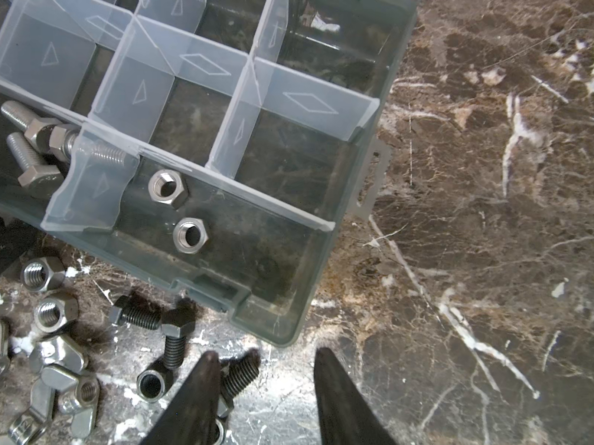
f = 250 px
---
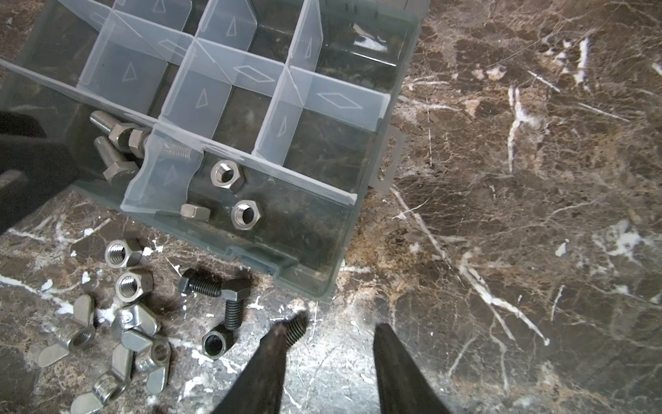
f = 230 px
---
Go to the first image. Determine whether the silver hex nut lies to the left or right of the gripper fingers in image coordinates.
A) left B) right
A)
